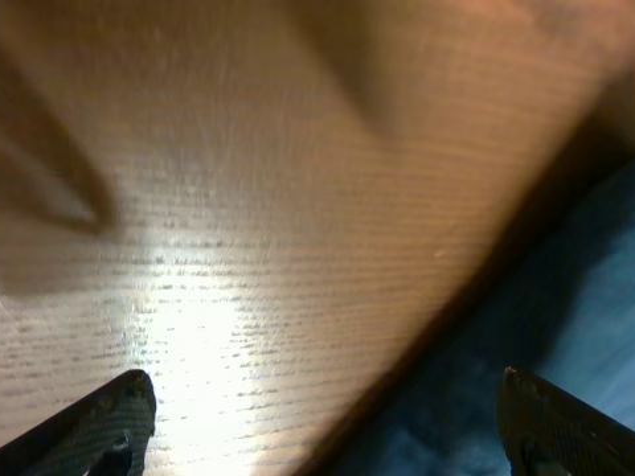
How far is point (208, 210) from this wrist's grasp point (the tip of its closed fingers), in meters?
0.060

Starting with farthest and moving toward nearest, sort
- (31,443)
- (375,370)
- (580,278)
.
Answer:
1. (375,370)
2. (580,278)
3. (31,443)

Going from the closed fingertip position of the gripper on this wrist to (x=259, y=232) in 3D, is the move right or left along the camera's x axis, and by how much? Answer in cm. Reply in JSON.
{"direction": "left", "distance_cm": 1.9}

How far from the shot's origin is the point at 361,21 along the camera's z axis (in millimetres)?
120

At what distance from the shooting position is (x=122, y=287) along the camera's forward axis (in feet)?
0.403

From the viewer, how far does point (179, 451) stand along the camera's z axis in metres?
0.155

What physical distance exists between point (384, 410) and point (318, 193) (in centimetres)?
10.4

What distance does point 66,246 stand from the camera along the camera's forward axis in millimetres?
113

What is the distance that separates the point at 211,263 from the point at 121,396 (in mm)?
55

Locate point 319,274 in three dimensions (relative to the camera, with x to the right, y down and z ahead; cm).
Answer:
(0.1, 1.3, 14.9)

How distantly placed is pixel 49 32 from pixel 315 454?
178 mm

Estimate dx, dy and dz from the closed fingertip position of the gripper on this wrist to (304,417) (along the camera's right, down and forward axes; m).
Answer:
(-0.006, 0.039, 0.080)

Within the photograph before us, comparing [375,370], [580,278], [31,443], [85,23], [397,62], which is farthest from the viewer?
[375,370]

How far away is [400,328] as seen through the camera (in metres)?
0.177

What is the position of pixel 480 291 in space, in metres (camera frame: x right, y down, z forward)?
(0.073, 0.024, 0.189)

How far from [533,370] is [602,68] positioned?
121 millimetres

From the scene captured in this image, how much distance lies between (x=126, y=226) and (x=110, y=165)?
0.056 feet

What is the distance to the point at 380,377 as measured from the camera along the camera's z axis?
18.5 cm

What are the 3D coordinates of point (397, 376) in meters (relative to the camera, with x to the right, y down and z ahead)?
(0.035, 0.061, 0.189)

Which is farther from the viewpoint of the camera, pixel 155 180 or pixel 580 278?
pixel 580 278

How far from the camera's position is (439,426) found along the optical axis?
164 millimetres

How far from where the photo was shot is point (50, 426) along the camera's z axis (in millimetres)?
67

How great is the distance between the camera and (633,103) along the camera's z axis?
0.181 meters

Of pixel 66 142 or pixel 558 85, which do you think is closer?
pixel 66 142

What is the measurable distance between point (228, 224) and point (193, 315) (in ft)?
0.104

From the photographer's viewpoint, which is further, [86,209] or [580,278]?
[580,278]

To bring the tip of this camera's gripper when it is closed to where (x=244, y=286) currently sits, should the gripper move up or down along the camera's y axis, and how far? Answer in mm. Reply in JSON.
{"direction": "up", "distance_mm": 18}
